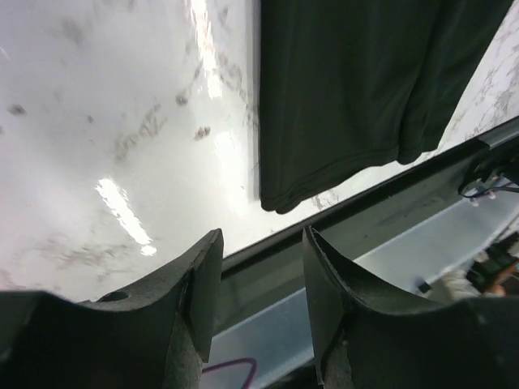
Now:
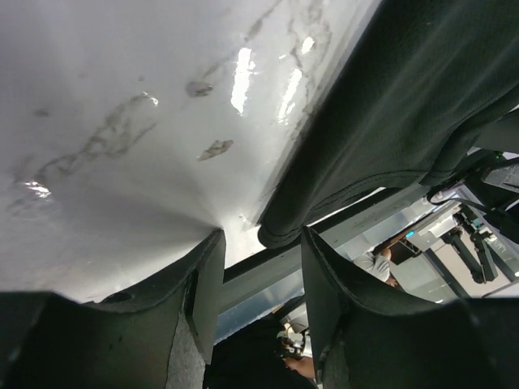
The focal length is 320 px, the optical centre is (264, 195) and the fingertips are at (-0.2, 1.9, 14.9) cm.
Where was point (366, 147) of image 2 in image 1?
[316, 128]
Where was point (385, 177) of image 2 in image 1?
[359, 159]
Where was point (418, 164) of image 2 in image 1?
[380, 144]
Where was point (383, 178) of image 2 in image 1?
[357, 160]
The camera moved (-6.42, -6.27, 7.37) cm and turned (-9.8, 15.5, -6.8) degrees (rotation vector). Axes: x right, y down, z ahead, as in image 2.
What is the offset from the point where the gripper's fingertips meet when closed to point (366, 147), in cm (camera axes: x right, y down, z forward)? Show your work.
In image 1: (316, 128)
Lens distortion: small
With the camera's turn undone = (316, 128) rotated by (9.8, -15.5, 6.8) degrees = (241, 71)
Parallax in x = 241 - 366 = -125 px
Pixels from centre = 241 - 264 = -23 px
Depth = (focal length * move right - pixels from centre * move ahead) / parallax = (320 * (-6.42) - (-23) * 7.37) / (-125) = (-2054.4 - (-169.51)) / (-125) = -1884.89 / (-125) = 15.1 cm
Right of the camera = (x - centre x) * depth / focal length = (366 - 264) * 15.1 / 320 = 4.8 cm
Down from the camera = (y - centre y) * depth / focal length = (147 - 195) * 15.1 / 320 = -2.3 cm
From the fingertips = (right, down, depth) - fingertips = (4.8, -2.3, 15.1) - (-0.2, 1.9, 14.9) = (5.0, -4.2, 0.2) cm
Is that point where the fingertips would close? no
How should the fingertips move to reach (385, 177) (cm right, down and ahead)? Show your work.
In image 1: (359, 159)
Lens distortion: small
With the camera's turn undone = (359, 159) rotated by (9.8, -15.5, 6.8) degrees = (278, 111)
Parallax in x = 278 - 385 = -107 px
Pixels from centre = 278 - 264 = 14 px
Depth = (focal length * move right - pixels from centre * move ahead) / parallax = (320 * (-6.42) - 14 * 7.37) / (-107) = (-2054.4 - 103.18) / (-107) = -2157.58 / (-107) = 20.2 cm
Right of the camera = (x - centre x) * depth / focal length = (385 - 264) * 20.2 / 320 = 7.6 cm
Down from the camera = (y - centre y) * depth / focal length = (177 - 195) * 20.2 / 320 = -1.1 cm
From the fingertips = (right, down, depth) - fingertips = (7.6, -1.1, 20.2) - (-0.2, 1.9, 14.9) = (7.8, -3.0, 5.3) cm
Is that point where the fingertips would close? no
